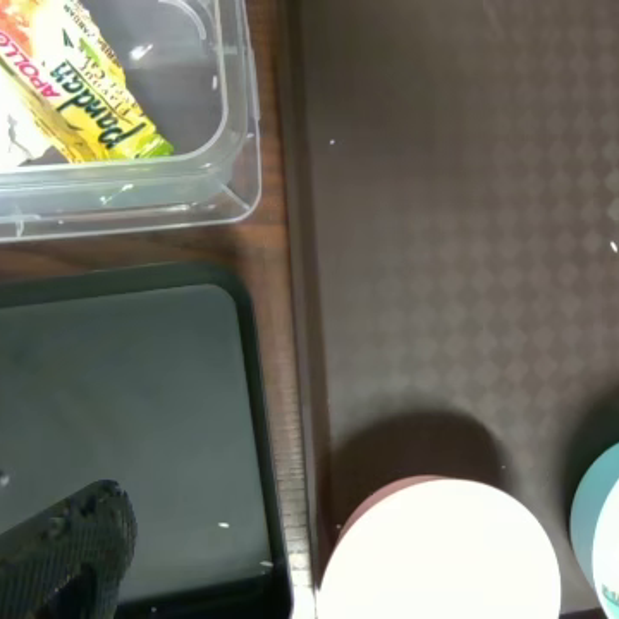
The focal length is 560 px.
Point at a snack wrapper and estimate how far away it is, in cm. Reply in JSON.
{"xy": [38, 35], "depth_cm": 24.1}
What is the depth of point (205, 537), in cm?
28.8
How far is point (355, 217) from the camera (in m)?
0.305
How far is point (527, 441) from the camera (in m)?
0.321
